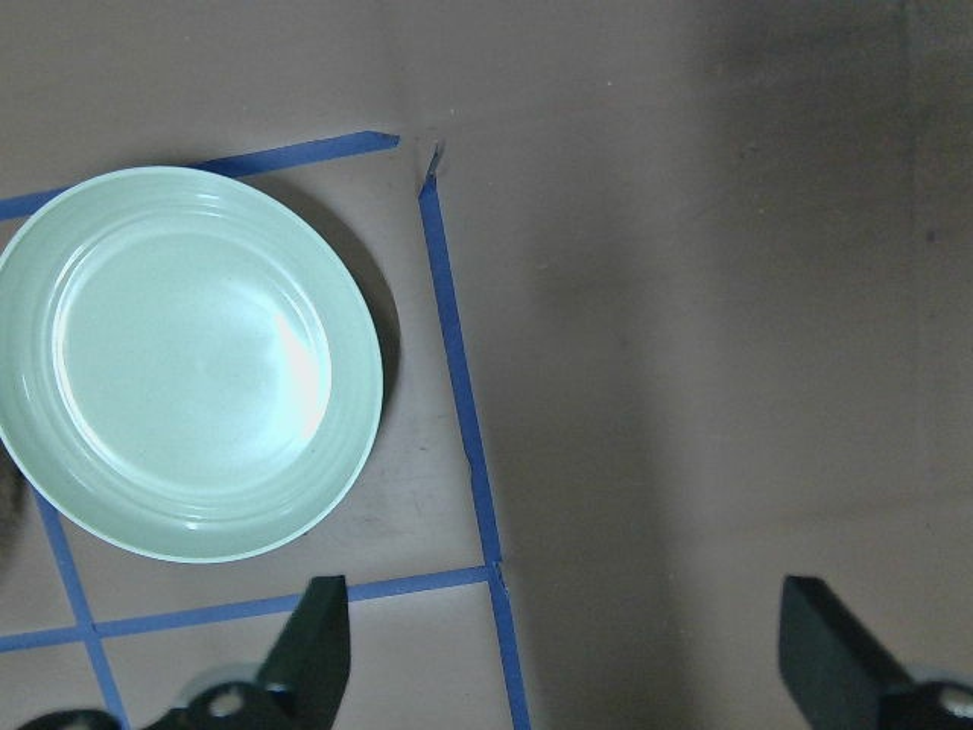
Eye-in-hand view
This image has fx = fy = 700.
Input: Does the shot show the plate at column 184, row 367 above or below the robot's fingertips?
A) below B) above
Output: B)
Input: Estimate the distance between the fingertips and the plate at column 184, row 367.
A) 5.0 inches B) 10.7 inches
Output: B)
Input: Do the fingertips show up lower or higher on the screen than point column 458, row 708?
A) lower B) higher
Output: B)
